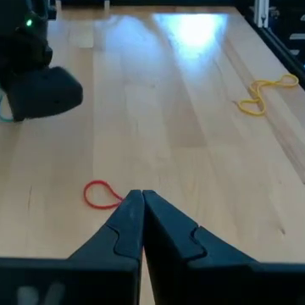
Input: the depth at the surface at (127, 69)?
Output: approximately 44.8 cm
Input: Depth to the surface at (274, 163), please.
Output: approximately 35.1 cm
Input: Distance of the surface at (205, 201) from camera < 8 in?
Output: no
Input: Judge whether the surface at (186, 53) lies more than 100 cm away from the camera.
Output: no
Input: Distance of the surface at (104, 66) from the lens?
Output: approximately 44.5 cm
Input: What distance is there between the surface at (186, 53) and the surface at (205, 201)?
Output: approximately 30.3 cm
